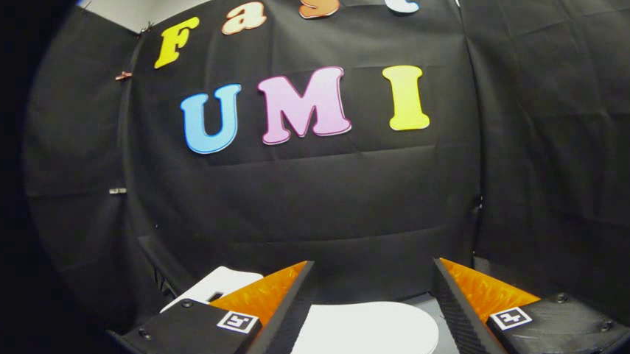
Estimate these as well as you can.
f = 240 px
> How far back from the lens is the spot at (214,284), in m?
In camera coordinates, the spot at (214,284) has a depth of 0.561 meters.
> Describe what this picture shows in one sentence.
A wide-angle view past two black and orange gripper fingers shows a white rounded object between them, in front of a black cloth backdrop with colourful letters reading "Fast UMI".
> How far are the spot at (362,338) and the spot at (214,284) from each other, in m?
The distance of the spot at (362,338) from the spot at (214,284) is about 0.406 meters.
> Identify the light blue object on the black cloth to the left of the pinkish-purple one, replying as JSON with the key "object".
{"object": "letter U"}
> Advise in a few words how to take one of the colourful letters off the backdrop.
Grip its edge and peel gently.
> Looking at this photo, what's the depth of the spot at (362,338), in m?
By my estimate, the spot at (362,338) is 0.446 meters from the camera.
